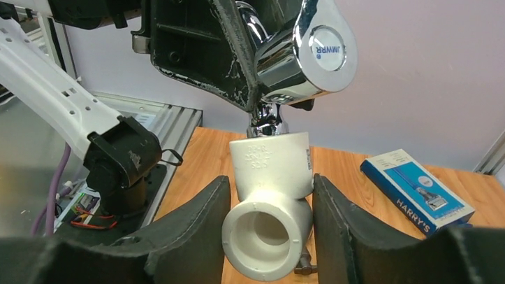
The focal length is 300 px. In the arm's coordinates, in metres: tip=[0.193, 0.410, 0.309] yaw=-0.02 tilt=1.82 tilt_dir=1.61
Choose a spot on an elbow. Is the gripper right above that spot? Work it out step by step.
Elbow: pixel (269, 192)
Going straight down, the gripper lands at: (258, 184)
Gap right in the image ≈ 0.003 m
Gap up in the image ≈ -0.021 m
Image right, in the arm's axes = (cos(yaw), sin(yaw)) = (cos(-0.02), sin(-0.02)) = (1.000, -0.020)
Image up, in the arm's axes = (-sin(yaw), cos(yaw)) = (0.020, 1.000)
Move = gap right × image right + gap up × image up = 0.003 × (1.000, -0.020) + (-0.021) × (0.020, 1.000) = (0.003, -0.021) m
New position = tip + move = (0.193, 0.410) + (0.003, -0.021) = (0.196, 0.389) m
Length of the move = √(0.003² + (-0.021)²) = 0.021 m
Lined up (within 0.02 m)? 0.021 ≥ 0.02, so no
